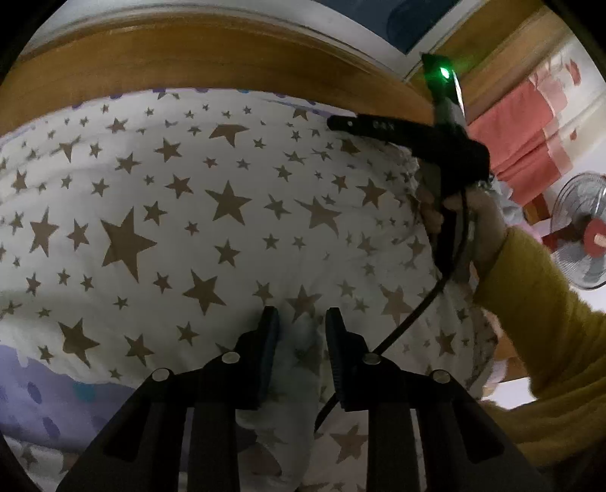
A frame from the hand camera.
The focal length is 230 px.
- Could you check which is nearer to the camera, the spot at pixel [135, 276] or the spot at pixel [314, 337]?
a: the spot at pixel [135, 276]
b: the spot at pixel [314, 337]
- a
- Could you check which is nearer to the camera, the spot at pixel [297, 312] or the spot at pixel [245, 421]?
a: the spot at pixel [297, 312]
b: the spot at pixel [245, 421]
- b
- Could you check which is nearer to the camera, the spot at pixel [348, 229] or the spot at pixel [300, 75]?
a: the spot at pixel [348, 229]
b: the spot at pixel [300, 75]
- a
